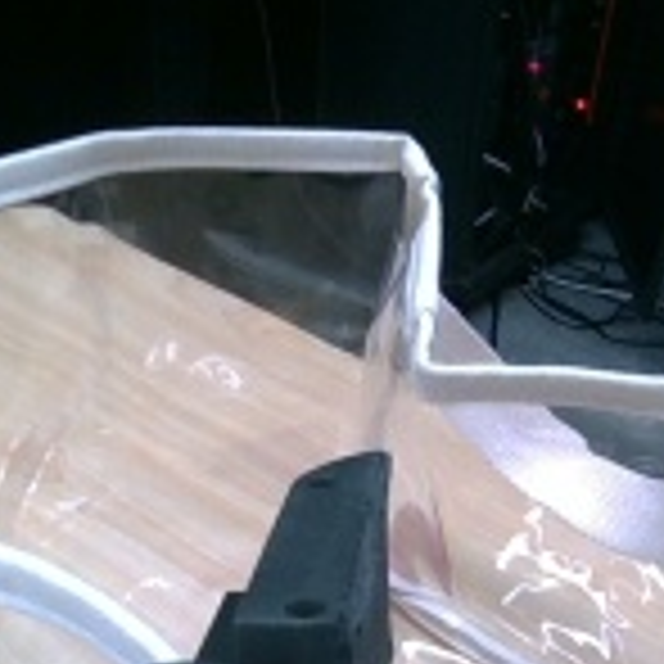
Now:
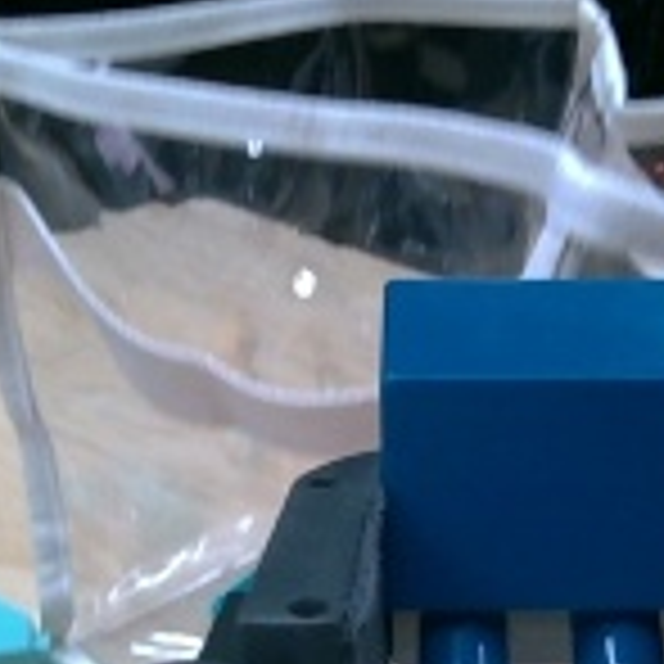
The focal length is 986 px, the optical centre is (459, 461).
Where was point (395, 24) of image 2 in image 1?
[165, 174]
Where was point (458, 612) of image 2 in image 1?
moved
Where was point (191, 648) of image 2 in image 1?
out of view
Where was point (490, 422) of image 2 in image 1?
out of view
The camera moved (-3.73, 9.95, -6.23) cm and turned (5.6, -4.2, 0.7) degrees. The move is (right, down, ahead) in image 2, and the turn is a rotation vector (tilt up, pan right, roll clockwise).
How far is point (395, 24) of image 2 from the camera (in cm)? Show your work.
Match in image 1: (165, 174)
Lens distortion: small
Corrected for the turn = (165, 174) rotated by (-5.6, 4.2, -0.7) degrees = (245, 283)
Parallax in y = 283 − 24 = 259 px
Pixels from centre = 283 − 461 = -178 px
Depth = (focal length × move down − pixels from centre × move ahead) ÷ parallax = (986 × 9.95 − (-178) × (-6.23)) ÷ 259 = (9810.7 − 1108.94) ÷ 259 = 8701.76 ÷ 259 = 33.6 cm
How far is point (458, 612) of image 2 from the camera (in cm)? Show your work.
Match in image 1: it moved, so can't triangulate
Estimated depth ≈ 9.8 cm
